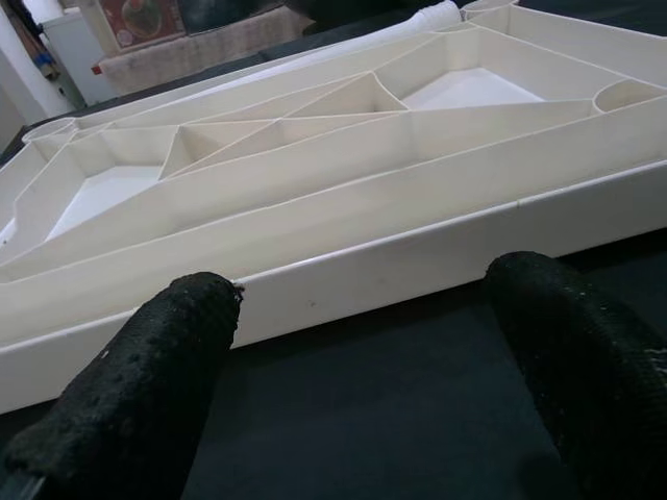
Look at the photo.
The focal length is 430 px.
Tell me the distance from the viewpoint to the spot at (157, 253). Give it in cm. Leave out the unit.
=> 15.9
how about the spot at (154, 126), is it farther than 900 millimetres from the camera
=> No
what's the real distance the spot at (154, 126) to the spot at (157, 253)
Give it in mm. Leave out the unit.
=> 235
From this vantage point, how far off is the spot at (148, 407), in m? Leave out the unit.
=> 0.062
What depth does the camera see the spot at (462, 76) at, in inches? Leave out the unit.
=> 13.1
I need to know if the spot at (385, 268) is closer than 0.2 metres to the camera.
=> Yes
